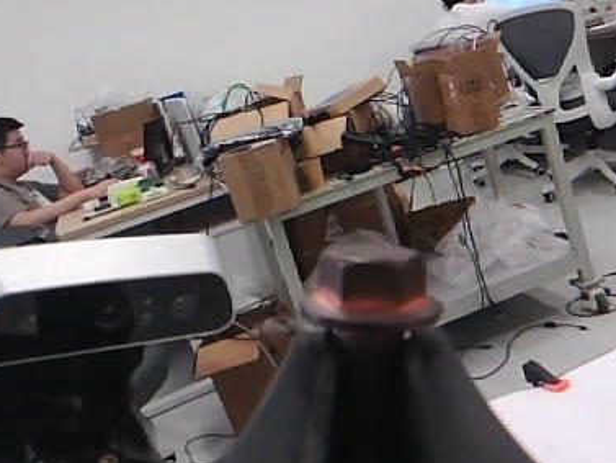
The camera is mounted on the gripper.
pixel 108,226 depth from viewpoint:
9.3 ft
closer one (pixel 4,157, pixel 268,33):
pixel 4,157
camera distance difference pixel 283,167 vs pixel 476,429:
7.2 ft
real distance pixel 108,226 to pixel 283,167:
2.8 ft
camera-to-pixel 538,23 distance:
11.2 ft
